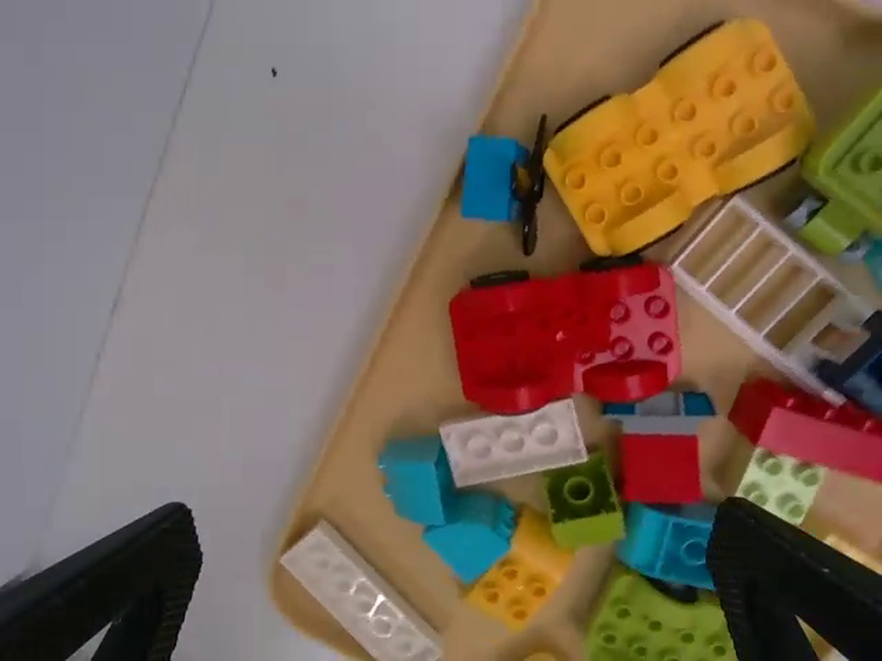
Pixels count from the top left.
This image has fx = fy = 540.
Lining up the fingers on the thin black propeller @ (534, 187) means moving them 3.4 centimetres right and 2.9 centimetres up.
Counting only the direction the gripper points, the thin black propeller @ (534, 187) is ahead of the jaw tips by 16.2 centimetres.
